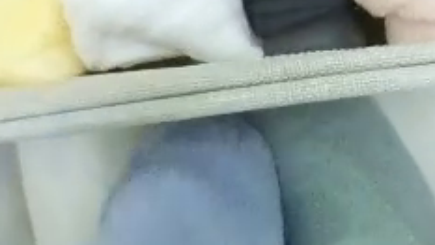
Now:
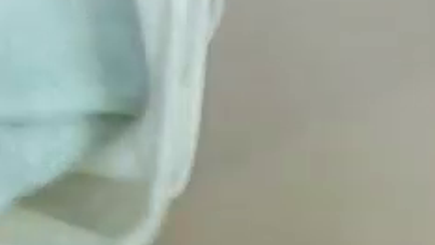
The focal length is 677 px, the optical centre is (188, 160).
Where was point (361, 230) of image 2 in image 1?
out of view
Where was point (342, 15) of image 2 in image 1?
out of view
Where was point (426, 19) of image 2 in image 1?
out of view
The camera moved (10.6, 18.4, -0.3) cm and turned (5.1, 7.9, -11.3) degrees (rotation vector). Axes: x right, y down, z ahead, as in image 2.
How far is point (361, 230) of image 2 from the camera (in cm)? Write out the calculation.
In image 1: out of view, so can't triangulate
Estimated depth ≈ 38.8 cm
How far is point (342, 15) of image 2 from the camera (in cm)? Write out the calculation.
In image 1: out of view, so can't triangulate
Estimated depth ≈ 37.2 cm
